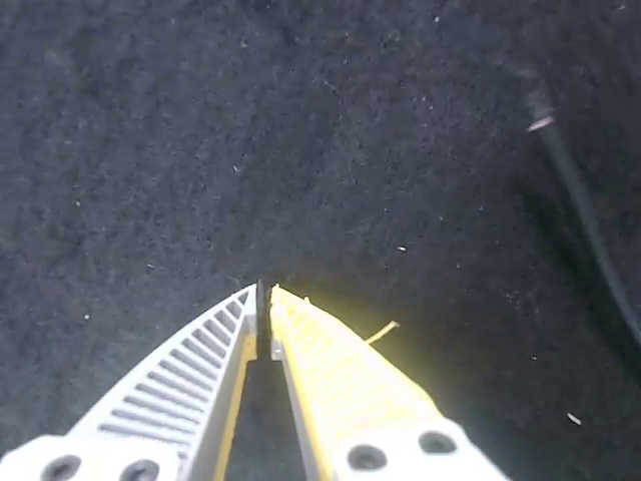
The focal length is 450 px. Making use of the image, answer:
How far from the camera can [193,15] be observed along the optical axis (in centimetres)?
12.5

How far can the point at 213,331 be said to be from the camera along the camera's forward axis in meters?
0.108

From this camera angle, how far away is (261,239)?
0.127 m

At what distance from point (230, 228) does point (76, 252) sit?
4.4 cm

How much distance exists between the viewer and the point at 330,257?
127mm

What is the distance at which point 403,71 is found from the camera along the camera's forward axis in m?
0.125

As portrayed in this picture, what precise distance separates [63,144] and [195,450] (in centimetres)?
9.4

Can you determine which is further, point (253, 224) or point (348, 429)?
point (253, 224)

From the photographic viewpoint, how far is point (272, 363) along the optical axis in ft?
0.416

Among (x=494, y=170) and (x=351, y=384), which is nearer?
(x=351, y=384)

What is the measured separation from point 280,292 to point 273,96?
0.176ft

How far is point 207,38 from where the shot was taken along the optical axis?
125mm

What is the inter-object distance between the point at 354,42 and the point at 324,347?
0.081m

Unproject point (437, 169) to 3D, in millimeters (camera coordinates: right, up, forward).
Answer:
(35, 18, 126)

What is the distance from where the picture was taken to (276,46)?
0.411ft

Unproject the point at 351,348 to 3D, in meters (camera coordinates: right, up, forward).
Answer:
(0.009, -0.025, 0.099)

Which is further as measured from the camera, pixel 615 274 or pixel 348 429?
pixel 615 274

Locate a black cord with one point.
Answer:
[586, 221]
